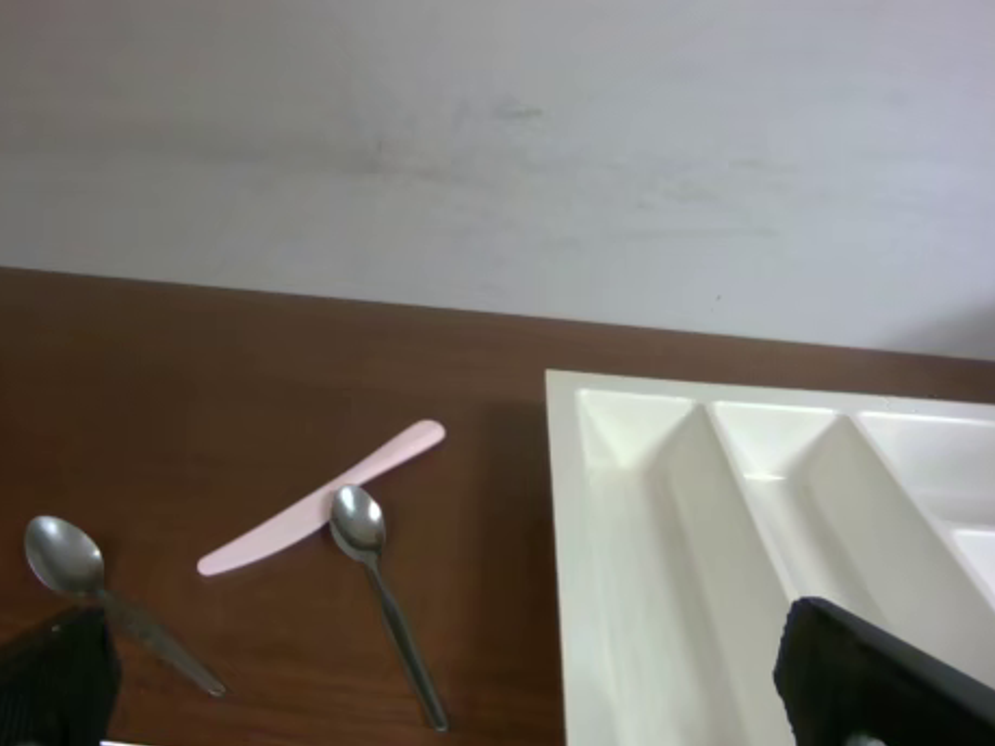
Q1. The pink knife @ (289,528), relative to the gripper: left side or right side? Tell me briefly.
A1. Looks like left.

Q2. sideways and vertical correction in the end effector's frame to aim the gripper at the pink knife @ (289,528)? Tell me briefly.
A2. Go 85 mm to the left and 151 mm down.

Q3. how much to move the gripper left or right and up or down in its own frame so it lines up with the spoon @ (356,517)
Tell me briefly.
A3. It's 48 mm to the left and 137 mm down.

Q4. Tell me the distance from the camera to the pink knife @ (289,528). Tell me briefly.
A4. 364 mm.

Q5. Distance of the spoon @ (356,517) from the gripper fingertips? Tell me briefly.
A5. Close to 260 mm.

